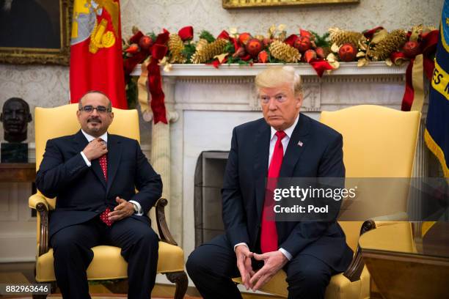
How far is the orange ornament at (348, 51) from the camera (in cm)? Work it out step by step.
Edge pixels: (337, 52), (357, 52)
Physical span ~ 13.2 cm
Span in pixels = 357 - 337 = 20 px
Focal length ~ 580 px
Depth = focal length * physical span / span in pixels = 580 * 13.2 / 20 = 382.8 cm
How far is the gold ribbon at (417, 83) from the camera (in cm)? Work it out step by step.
Edge pixels: (419, 54), (417, 110)
Physical span ~ 37.1 cm
Span in pixels = sqrt((419 - 417)**2 + (110 - 54)**2) = 56 px
Depth = focal length * physical span / span in pixels = 580 * 37.1 / 56 = 384.2 cm
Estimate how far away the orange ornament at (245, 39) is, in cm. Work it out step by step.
Edge pixels: (249, 33), (240, 43)
Physical span ~ 9.7 cm
Span in pixels = sqrt((249 - 240)**2 + (43 - 33)**2) = 13 px
Depth = focal length * physical span / span in pixels = 580 * 9.7 / 13 = 432.8 cm
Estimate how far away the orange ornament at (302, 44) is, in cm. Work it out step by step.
Edge pixels: (294, 44), (311, 44)
Physical span ~ 11.6 cm
Span in pixels = 311 - 294 = 17 px
Depth = focal length * physical span / span in pixels = 580 * 11.6 / 17 = 395.8 cm
